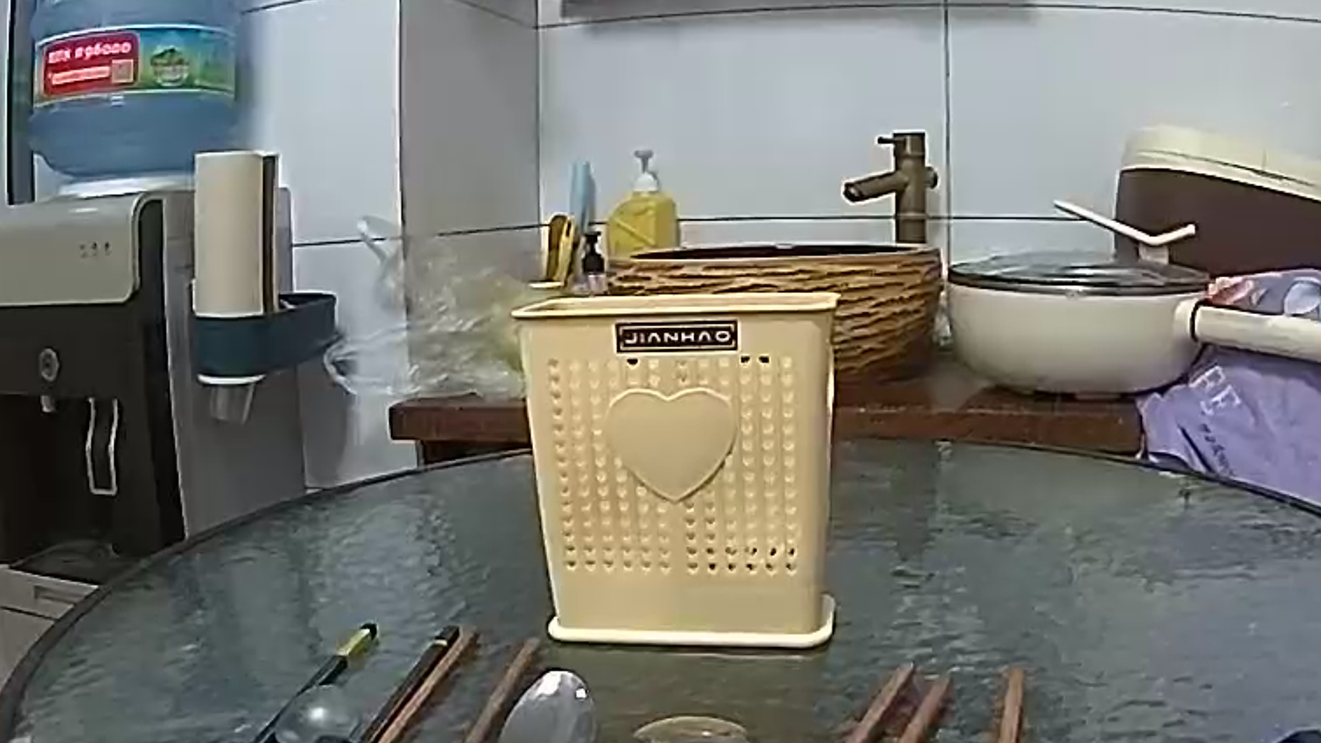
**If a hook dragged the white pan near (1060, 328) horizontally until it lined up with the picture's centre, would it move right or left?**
left

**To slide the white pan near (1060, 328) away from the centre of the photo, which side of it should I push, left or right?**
left

